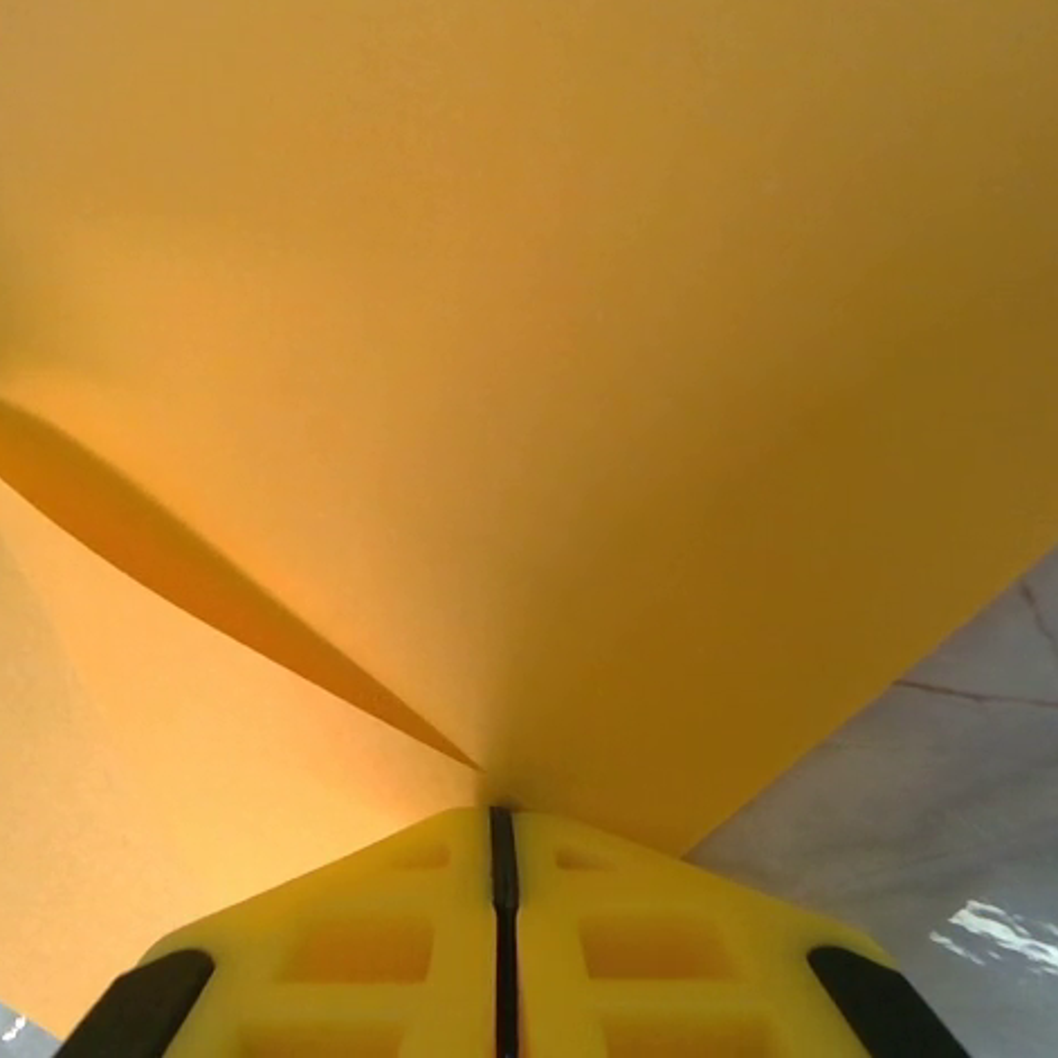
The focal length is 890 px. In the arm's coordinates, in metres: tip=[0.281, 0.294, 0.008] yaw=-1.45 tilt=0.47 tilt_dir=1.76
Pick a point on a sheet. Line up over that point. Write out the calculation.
Sheet: at (573, 317)
Going straight down, the gripper lands at: (511, 850)
Offset right in the picture ≈ 0.006 m
Offset up in the picture ≈ 0.058 m
Picture right, in the arm's axes = (cos(yaw), sin(yaw)) = (cos(-1.45), sin(-1.45)) = (0.121, -0.993)
Picture up, in the arm's axes = (-sin(yaw), cos(yaw)) = (0.993, 0.121)
Move = offset right × picture right + offset up × picture up = 0.006 × (0.121, -0.993) + 0.058 × (0.993, 0.121) = (0.058, 0.001) m
Target = tip + move = (0.281, 0.294) + (0.058, 0.001) = (0.339, 0.295) m
Distance to move = √(0.058² + 0.001²) = 0.058 m
Lined up to begin with (within 0.02 m)? 0.058 ≥ 0.02, so no
